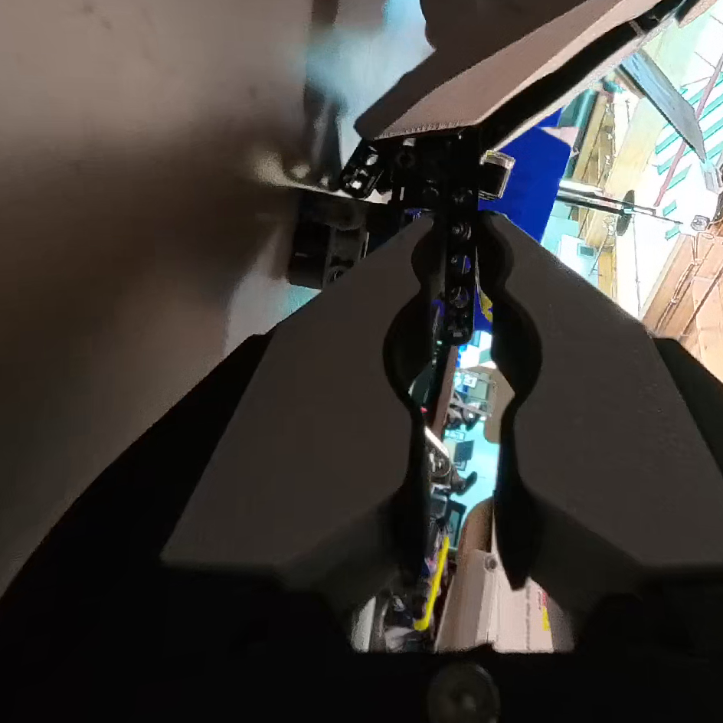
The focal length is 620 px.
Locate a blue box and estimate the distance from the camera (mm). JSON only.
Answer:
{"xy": [531, 175], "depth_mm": 532}

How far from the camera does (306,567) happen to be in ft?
0.23

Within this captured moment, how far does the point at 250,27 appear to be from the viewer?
0.315ft

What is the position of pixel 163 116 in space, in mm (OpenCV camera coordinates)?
(-25, -32, 81)

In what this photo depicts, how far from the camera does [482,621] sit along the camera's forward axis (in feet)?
1.48

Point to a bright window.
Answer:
(722, 80)

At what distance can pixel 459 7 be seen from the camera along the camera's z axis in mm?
181

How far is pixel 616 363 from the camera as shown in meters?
0.09

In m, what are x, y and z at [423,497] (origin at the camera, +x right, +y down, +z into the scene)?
(0.009, 0.016, 0.079)

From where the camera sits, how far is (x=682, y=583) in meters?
0.06

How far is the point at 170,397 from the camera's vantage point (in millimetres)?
109

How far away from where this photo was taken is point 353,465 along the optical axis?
78 millimetres
